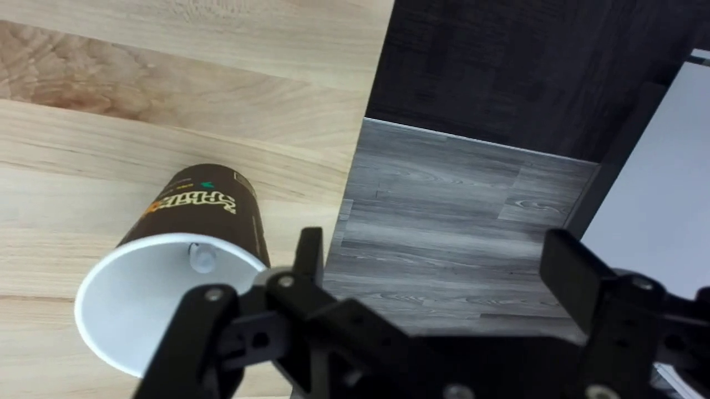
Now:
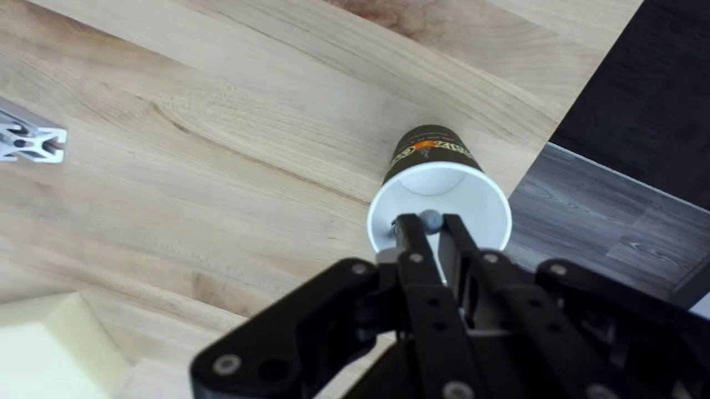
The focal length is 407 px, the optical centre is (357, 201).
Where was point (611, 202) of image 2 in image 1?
[489, 170]
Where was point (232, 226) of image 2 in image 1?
[8, 375]
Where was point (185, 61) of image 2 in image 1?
out of view
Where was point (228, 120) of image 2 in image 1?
out of view
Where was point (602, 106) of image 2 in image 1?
[458, 85]
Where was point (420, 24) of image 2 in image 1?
[142, 102]
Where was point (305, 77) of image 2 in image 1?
[20, 190]
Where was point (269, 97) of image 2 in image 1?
out of view
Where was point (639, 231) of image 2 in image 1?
[520, 190]
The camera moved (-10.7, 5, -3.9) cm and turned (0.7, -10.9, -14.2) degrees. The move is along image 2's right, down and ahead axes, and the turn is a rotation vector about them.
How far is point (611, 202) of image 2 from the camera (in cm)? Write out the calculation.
Match in image 1: (489, 170)
Lens distortion: small
With the camera's turn undone = (489, 170) rotated by (-0.7, 10.9, 14.2) degrees = (584, 219)
Parallax in x = 584 - 611 = -27 px
Pixels from centre = 584 - 357 = 227 px
Depth = (focal length * move right - pixels from centre * move ahead) / parallax = (407 * (-10.7) - 227 * (-3.9)) / (-27) = (-4354.9 - (-885.3)) / (-27) = -3469.6 / (-27) = 128.5 cm
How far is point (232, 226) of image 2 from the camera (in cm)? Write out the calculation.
Match in image 1: (8, 375)
Lens distortion: small
With the camera's turn undone = (8, 375) rotated by (-0.7, 10.9, 14.2) degrees = (97, 287)
Parallax in x = 97 - 232 = -135 px
Pixels from centre = 97 - 357 = -260 px
Depth = (focal length * move right - pixels from centre * move ahead) / parallax = (407 * (-10.7) - (-260) * (-3.9)) / (-135) = (-4354.9 - 1014) / (-135) = -5368.9 / (-135) = 39.8 cm
